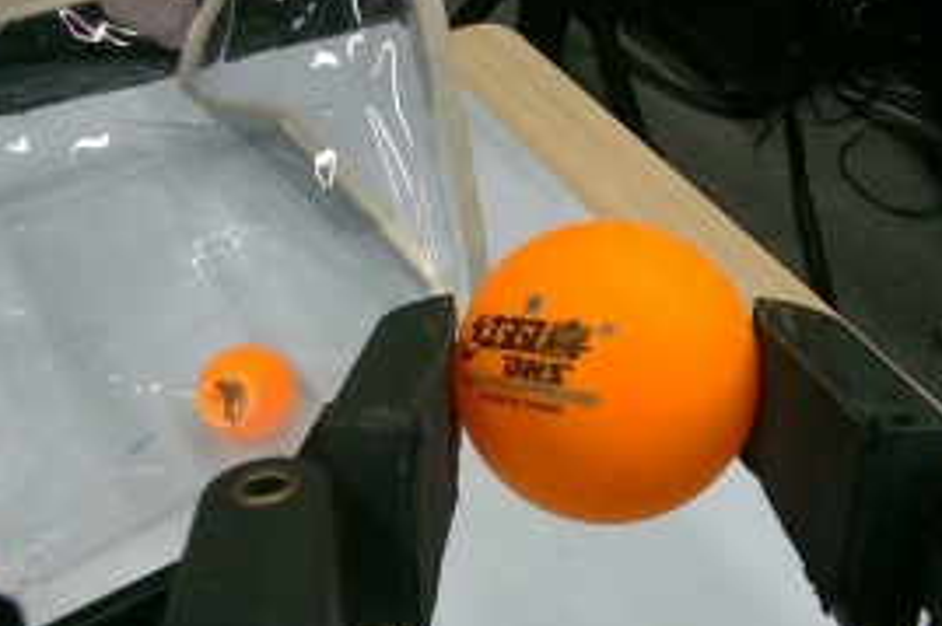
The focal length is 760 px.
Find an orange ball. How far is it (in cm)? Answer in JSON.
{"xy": [607, 358], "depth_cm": 8.4}
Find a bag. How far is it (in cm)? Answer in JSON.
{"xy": [138, 180], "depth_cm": 41.3}
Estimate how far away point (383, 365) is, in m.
0.083
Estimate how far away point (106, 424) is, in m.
0.323
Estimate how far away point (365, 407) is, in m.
0.073
